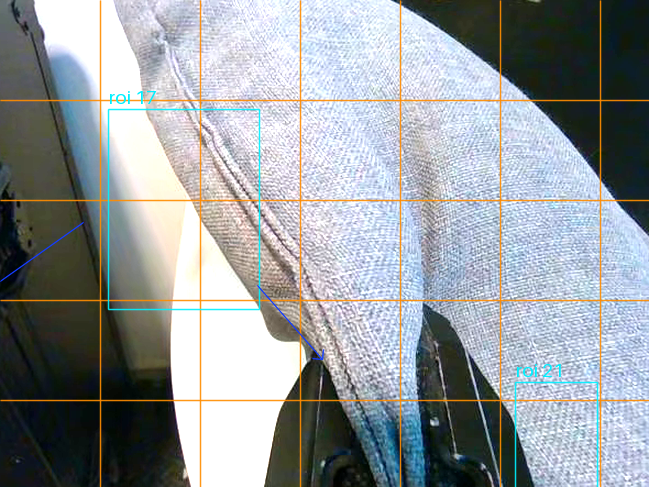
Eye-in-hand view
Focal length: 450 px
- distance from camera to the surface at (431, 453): 6.6 cm
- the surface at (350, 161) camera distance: 10.1 cm
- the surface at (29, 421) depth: 38.7 cm
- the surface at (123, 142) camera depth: 60.8 cm
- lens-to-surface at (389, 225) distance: 9.2 cm
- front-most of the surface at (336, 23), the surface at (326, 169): the surface at (326, 169)
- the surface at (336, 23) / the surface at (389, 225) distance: 8.3 cm
